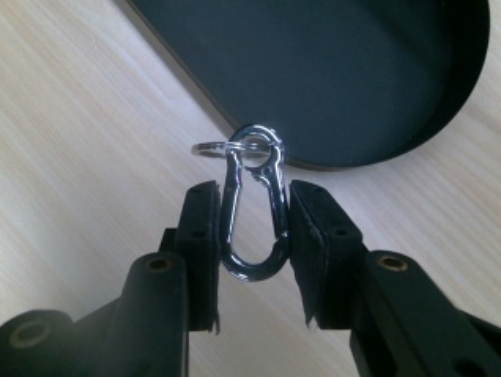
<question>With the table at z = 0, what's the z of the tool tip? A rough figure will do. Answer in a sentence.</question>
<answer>I'd estimate 95 mm.</answer>
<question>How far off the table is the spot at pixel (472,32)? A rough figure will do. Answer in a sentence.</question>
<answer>It's 23 mm up.</answer>
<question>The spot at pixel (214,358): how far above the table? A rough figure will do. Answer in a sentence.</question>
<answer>Its height is 0 mm.</answer>
